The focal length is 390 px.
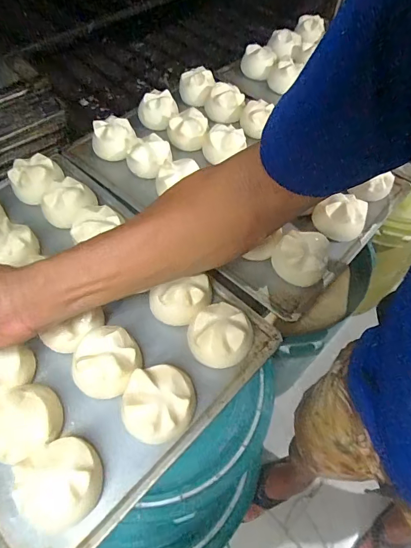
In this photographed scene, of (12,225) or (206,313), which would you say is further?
(12,225)

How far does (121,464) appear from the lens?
1.258 ft

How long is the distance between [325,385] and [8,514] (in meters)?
0.411

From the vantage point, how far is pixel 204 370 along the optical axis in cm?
43.7

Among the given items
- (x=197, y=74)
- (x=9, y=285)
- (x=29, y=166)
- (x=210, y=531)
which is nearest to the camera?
(x=9, y=285)

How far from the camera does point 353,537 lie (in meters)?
1.036

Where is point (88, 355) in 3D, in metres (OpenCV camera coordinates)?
(-0.117, 0.080, 0.392)

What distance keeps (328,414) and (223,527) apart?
24.7 centimetres

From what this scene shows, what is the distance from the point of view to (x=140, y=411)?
362mm

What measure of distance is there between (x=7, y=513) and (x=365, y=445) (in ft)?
1.323

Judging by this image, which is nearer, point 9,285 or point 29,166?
point 9,285

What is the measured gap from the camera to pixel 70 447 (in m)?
0.354

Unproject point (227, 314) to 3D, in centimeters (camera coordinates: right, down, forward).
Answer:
(2.3, 4.2, 41.8)

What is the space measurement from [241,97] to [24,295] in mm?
503

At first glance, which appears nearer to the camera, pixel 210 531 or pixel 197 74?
pixel 210 531

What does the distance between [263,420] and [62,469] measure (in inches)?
16.16

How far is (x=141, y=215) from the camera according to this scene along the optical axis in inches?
13.70

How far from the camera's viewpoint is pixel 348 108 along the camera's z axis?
0.272 meters

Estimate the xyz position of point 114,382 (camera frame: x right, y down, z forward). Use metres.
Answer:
(-0.090, 0.107, 0.390)

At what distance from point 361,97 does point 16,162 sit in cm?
46.8

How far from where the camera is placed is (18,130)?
1.896 ft

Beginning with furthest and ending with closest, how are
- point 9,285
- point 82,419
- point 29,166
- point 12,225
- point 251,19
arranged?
point 251,19, point 29,166, point 12,225, point 82,419, point 9,285

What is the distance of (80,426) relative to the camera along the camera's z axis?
0.402m
